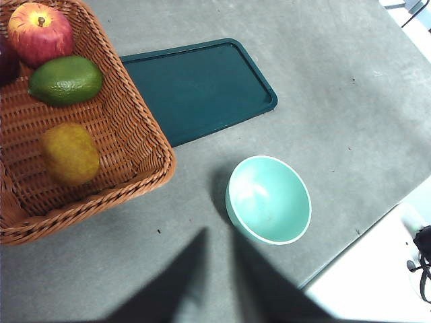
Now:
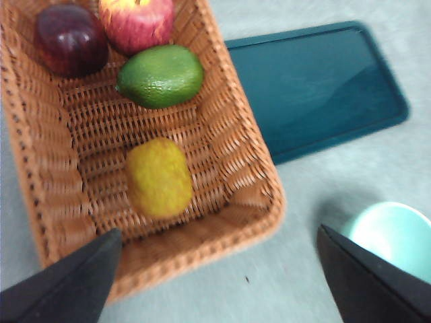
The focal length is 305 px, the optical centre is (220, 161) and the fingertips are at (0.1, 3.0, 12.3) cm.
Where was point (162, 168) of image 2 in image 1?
[70, 141]
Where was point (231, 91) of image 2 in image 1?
[125, 85]
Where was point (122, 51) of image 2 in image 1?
[32, 64]
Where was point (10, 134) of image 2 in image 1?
out of view
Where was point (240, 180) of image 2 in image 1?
[142, 153]
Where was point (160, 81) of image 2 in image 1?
[64, 80]
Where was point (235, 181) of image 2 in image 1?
[138, 155]
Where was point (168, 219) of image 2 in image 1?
[83, 188]
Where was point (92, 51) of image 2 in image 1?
[5, 64]
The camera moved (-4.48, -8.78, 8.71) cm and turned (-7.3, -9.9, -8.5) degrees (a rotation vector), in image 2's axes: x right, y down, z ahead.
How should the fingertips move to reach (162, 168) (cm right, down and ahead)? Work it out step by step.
Same point in image 1: (70, 141)
Lens distortion: small
Corrected for the turn = (70, 141) rotated by (7.3, 9.9, 8.5) degrees = (136, 87)
Parallax in y = 87 - 168 = -81 px
Pixels from centre = 87 - 161 = -74 px
Depth = (focal length * move down - pixels from centre * move ahead) / parallax = (305 * (-8.78) - (-74) * 8.71) / (-81) = (-2677.9 - (-644.54)) / (-81) = -2033.36 / (-81) = 25.1 cm
Right of the camera = (x - centre x) * depth / focal length = (162 - 220) * 25.1 / 305 = -4.8 cm
Down from the camera = (y - centre y) * depth / focal length = (168 - 161) * 25.1 / 305 = 0.6 cm
From the fingertips = (right, down, depth) - fingertips = (-4.8, 0.6, 25.1) - (0.1, 3.0, 12.3) = (-4.9, -2.4, 12.8) cm
Between the fingers? no
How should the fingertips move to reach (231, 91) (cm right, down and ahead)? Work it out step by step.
Same point in image 1: (125, 85)
Lens distortion: small
Corrected for the turn = (125, 85) rotated by (7.3, 9.9, 8.5) degrees = (193, 36)
Parallax in y = 36 - 91 = -55 px
Pixels from centre = 36 - 161 = -125 px
Depth = (focal length * move down - pixels from centre * move ahead) / parallax = (305 * (-8.78) - (-125) * 8.71) / (-55) = (-2677.9 - (-1088.75)) / (-55) = -1589.15 / (-55) = 28.9 cm
Right of the camera = (x - centre x) * depth / focal length = (231 - 220) * 28.9 / 305 = 1.0 cm
Down from the camera = (y - centre y) * depth / focal length = (91 - 161) * 28.9 / 305 = -6.6 cm
From the fingertips = (right, down, depth) - fingertips = (1.0, -6.6, 28.9) - (0.1, 3.0, 12.3) = (0.9, -9.6, 16.6) cm
Between the fingers? no
